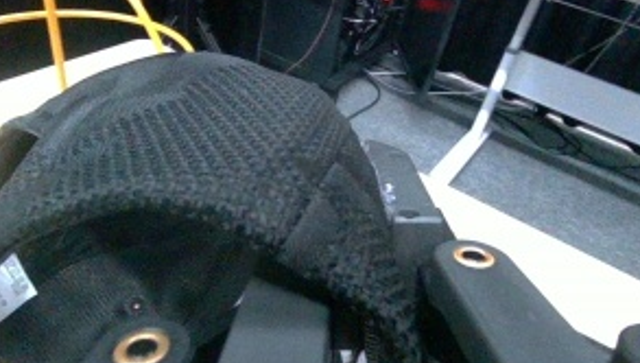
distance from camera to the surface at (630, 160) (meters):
1.93
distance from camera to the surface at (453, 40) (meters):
2.12
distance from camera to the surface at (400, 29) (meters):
2.14
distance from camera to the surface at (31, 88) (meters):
0.56
